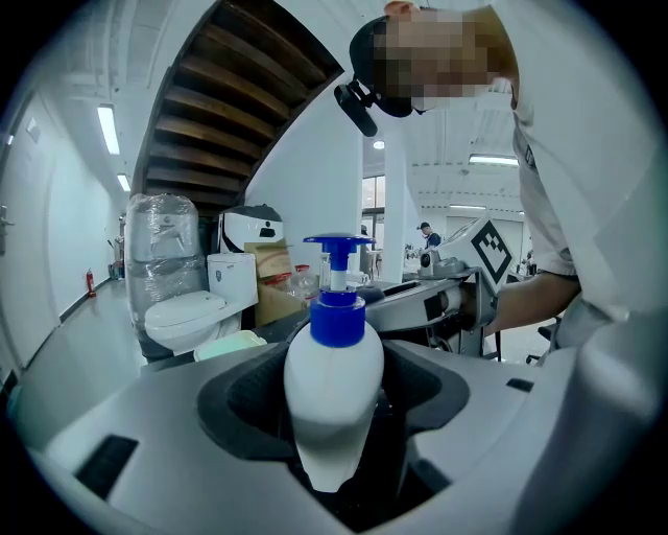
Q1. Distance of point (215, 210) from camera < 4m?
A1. Yep.

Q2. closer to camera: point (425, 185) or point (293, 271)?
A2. Point (293, 271).

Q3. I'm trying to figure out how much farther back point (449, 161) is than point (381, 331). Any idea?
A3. About 2.24m.

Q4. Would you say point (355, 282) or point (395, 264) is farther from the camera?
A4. Point (395, 264).

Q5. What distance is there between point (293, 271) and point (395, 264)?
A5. About 1.20m.

